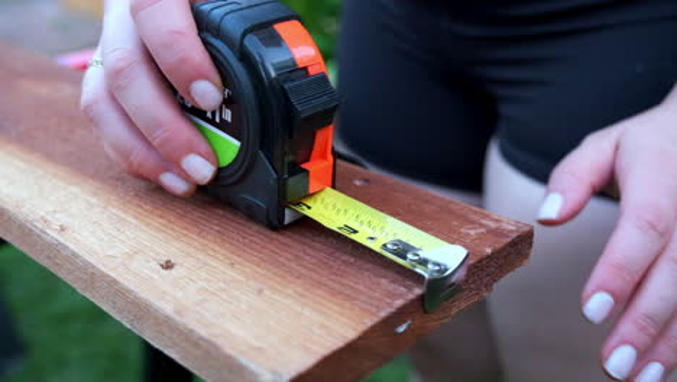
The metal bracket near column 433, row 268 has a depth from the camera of 38 cm.
